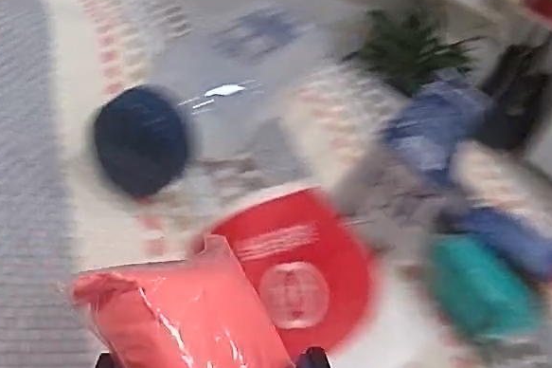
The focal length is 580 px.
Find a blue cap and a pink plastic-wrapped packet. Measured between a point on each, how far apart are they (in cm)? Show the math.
Blue cap: at (138, 129), depth ≈ 20.8 cm
Pink plastic-wrapped packet: at (196, 343), depth ≈ 10.7 cm
Difference in the image plane ≈ 6.2 cm
Depth difference = 20.8 − 10.7 = 10.1 cm
Total distance = √(difference in the image plane² + depth difference²) = √(6.2² + 10.1²) = 11.9 cm
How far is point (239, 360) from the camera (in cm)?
11.0
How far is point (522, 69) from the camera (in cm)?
233.1
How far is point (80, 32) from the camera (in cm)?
30.4
